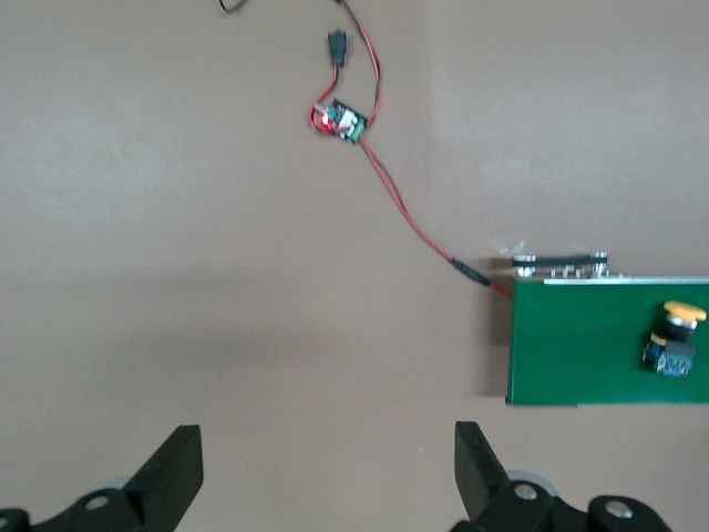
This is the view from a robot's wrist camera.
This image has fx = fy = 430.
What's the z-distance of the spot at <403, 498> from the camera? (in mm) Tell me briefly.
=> Roughly 606 mm.
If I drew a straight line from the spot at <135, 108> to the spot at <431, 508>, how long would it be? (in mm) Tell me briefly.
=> Roughly 666 mm.
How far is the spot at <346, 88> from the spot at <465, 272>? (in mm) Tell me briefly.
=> Just about 273 mm.
